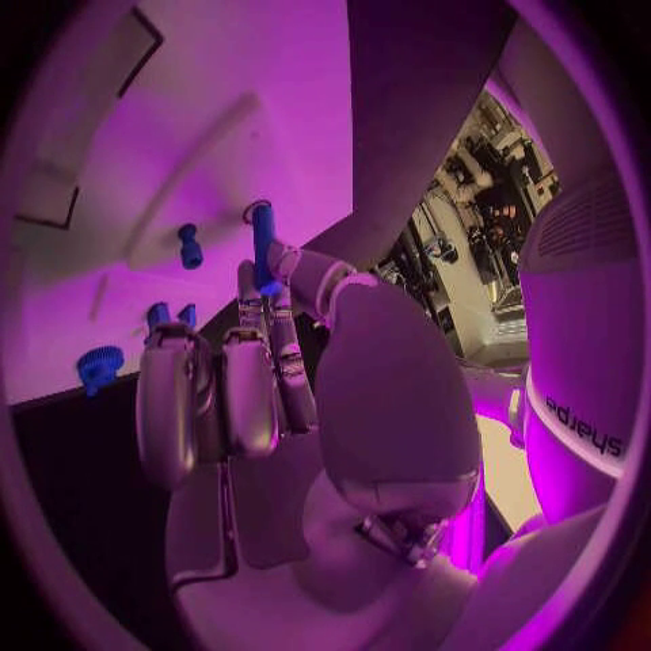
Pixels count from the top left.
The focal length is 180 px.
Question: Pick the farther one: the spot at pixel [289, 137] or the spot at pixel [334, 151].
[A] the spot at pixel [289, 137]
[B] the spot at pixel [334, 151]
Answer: [B]

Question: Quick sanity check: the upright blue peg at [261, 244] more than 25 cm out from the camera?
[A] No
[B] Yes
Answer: [A]

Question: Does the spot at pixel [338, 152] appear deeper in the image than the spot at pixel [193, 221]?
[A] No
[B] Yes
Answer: [B]

